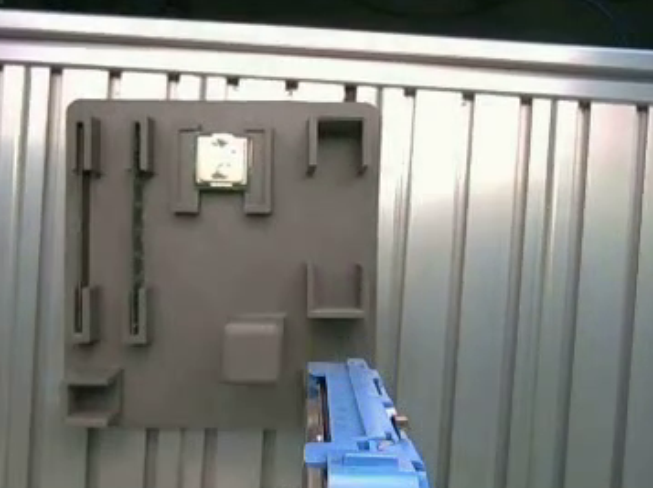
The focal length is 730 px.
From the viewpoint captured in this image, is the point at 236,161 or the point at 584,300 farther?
the point at 584,300

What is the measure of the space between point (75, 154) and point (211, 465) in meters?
0.224

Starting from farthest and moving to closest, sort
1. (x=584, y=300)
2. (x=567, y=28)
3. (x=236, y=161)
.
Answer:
(x=567, y=28) → (x=584, y=300) → (x=236, y=161)

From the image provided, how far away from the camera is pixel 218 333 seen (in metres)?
0.478

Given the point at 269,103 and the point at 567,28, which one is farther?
the point at 567,28

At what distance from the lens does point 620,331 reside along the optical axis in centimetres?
49.7

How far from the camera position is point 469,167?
49.5 cm

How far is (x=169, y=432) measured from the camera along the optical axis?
0.483 meters

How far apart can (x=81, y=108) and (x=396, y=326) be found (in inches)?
10.00

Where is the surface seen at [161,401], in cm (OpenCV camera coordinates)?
(-11.0, 10.5, 47.7)

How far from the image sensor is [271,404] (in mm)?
481

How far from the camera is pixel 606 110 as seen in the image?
499 mm

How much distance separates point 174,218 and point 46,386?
5.70 inches

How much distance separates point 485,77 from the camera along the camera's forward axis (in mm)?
495

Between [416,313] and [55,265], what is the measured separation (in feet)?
0.806

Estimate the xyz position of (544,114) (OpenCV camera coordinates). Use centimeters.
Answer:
(14.7, -8.8, 49.7)

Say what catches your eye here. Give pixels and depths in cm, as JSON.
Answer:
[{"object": "grey fixture plate", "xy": [222, 262], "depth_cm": 47.7}]

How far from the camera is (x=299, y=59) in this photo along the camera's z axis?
494 millimetres
